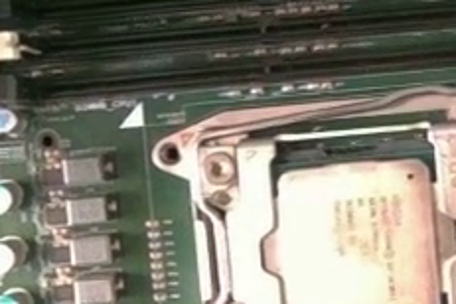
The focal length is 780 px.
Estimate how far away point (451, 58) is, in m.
0.204
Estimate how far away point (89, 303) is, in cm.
19.9
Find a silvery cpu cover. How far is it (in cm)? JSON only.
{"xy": [235, 261], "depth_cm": 20.0}
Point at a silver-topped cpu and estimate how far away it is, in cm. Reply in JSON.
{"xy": [360, 241], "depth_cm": 19.9}
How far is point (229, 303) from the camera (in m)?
0.201
